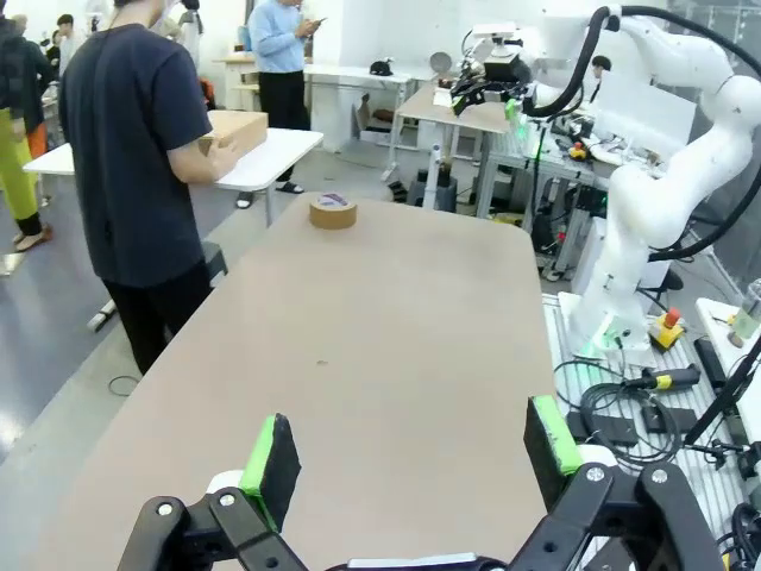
**Question:** Does the tape roll measure less than 240 mm from side to side?
**Answer:** yes

**Question:** Quick one: depth of the box near <244, 127>?
**Answer:** 1301 mm

**Question:** How far from the camera would you say the tape roll is?
**Answer:** 931 mm

